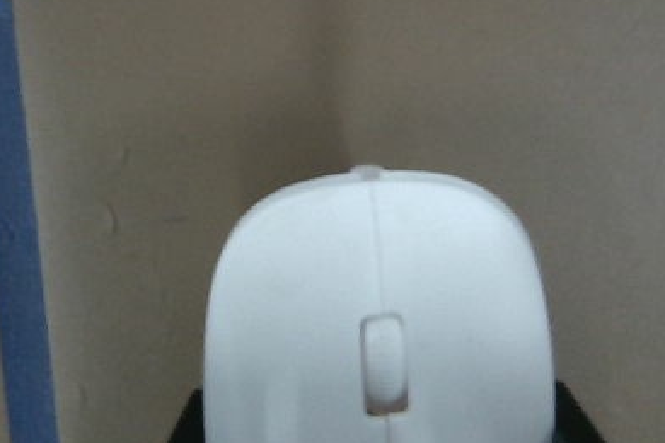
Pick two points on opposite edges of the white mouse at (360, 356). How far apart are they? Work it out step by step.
Actual span ≈ 6.2 cm
Endpoints: (205, 356), (551, 356)
Span in pixels = 551 - 205 = 346 px
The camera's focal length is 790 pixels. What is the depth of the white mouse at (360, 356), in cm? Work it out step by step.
Distance from the camera = focal length · actual span / span in pixels = 790 · 6.2 / 346 = 14.2 cm
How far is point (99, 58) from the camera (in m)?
0.18
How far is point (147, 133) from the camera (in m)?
0.18
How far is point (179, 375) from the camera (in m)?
0.19
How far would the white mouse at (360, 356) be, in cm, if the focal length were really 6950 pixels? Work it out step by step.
Distance from the camera = focal length · actual span / span in pixels = 6950 · 6.2 / 346 = 124.5 cm
